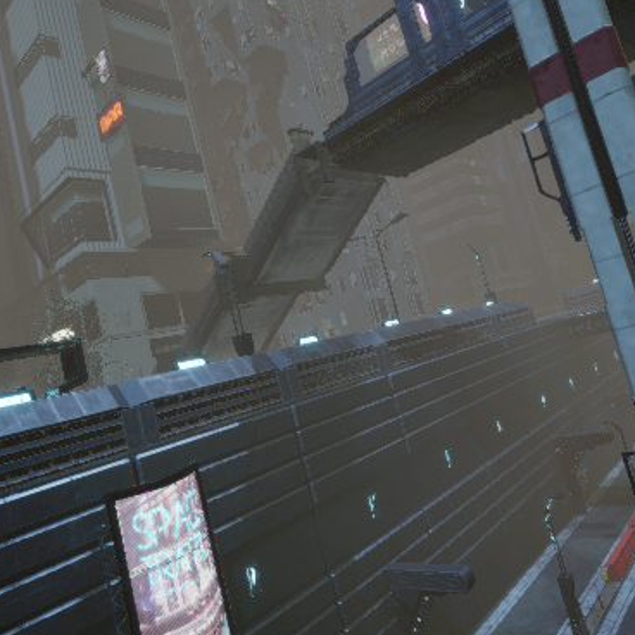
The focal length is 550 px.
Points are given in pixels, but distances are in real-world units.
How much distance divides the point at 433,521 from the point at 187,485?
12331mm

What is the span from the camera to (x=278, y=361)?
71.3 feet

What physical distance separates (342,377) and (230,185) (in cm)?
3996

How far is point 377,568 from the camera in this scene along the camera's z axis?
21722 millimetres

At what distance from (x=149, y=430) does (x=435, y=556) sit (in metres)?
14.2

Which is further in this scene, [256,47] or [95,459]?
[256,47]

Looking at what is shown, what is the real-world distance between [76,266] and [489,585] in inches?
1273

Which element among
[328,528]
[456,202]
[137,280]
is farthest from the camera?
[456,202]

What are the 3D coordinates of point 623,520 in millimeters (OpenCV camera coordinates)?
(17863, 11719, 31363)

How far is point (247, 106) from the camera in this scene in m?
55.4

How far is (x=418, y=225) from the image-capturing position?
74.7 meters

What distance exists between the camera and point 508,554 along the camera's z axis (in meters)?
28.3

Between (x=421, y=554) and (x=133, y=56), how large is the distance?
38007mm

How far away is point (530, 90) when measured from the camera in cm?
1777

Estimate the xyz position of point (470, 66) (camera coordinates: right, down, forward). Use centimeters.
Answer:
(481, -788, 1652)

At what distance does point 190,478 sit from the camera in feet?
56.1

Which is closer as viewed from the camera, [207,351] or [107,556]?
[107,556]

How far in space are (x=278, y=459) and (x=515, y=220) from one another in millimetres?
64582

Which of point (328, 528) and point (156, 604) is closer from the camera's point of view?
point (156, 604)

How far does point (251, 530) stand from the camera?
18085 mm

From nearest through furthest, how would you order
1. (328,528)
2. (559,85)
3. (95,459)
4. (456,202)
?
1. (559,85)
2. (95,459)
3. (328,528)
4. (456,202)

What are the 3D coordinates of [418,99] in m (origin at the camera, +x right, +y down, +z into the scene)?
(3.43, -7.36, 17.96)

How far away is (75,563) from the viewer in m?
14.5
